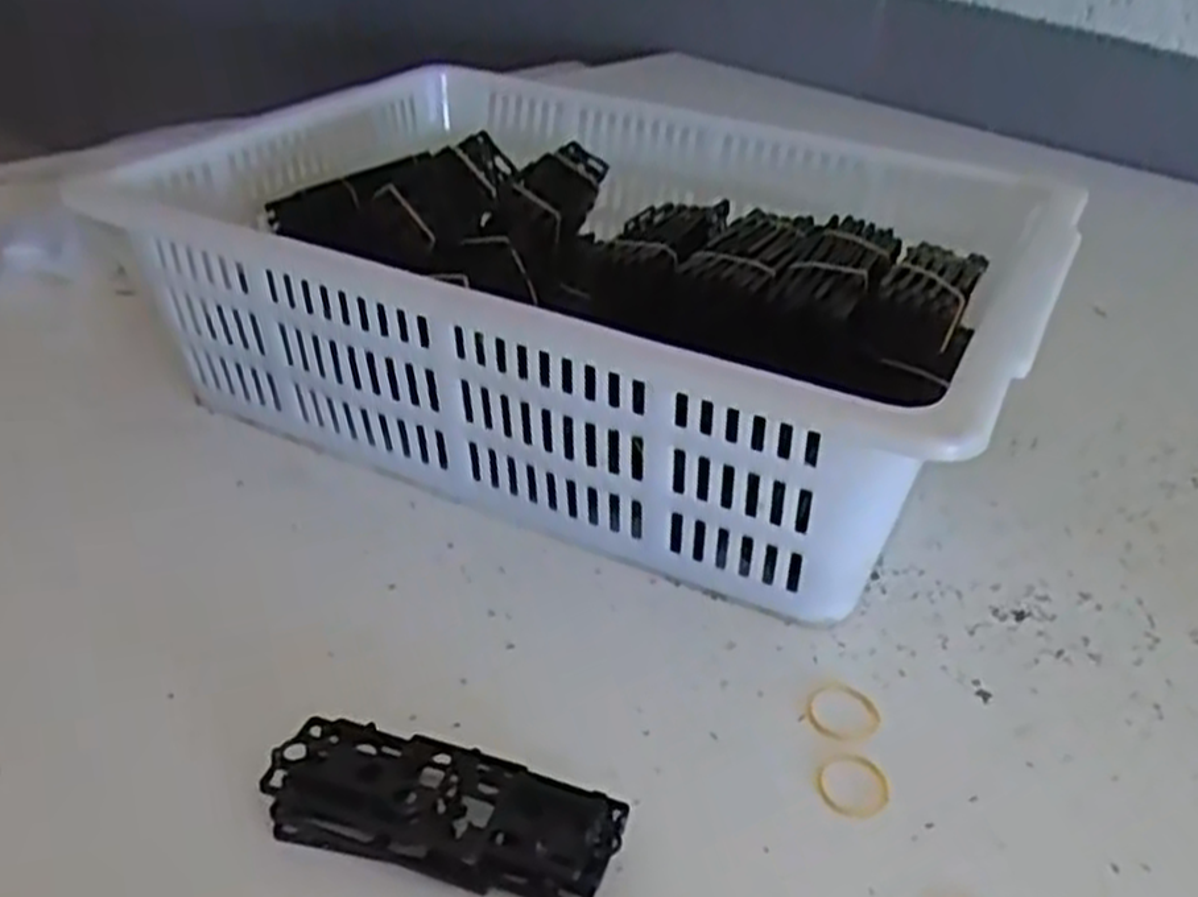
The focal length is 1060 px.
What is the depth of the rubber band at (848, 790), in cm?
42.3
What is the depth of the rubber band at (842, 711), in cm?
45.6
